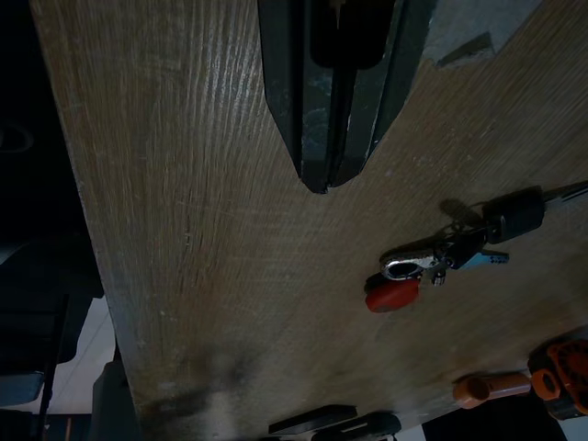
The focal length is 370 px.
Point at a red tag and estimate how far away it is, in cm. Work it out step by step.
Position in the image: (391, 296)
Edges: (367, 305), (419, 284)
Size in pixels = sqrt((419 - 367)^2 + (305 - 284)^2) = 56 px
Actual size: about 3.9 cm
Distance = focal length * actual size / size in pixels = 370 * 3.9 / 56 = 25.8 cm
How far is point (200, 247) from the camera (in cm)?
20.0
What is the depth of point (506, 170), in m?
0.186
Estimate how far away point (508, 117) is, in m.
0.158
